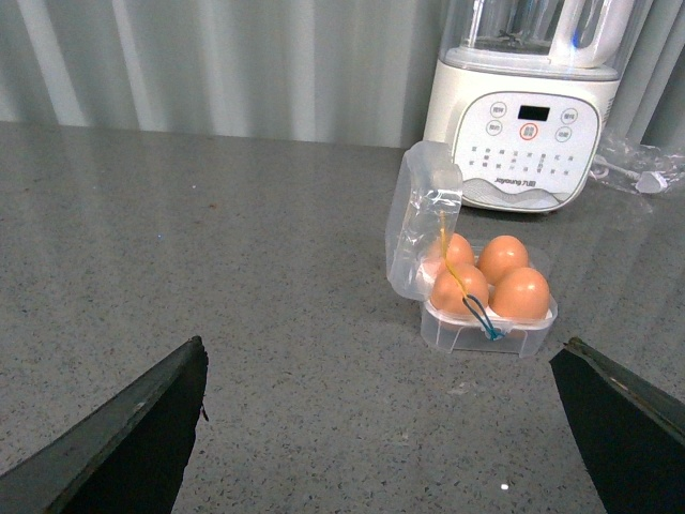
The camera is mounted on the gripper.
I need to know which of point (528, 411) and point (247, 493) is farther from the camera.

point (528, 411)

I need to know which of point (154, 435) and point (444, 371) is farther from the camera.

point (444, 371)

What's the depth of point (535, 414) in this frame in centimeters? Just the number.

28

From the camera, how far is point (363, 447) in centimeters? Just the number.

26

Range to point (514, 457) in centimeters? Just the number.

26

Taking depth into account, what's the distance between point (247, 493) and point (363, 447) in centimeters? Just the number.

7

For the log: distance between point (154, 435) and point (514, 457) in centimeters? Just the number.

24

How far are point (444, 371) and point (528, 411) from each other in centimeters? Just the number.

6

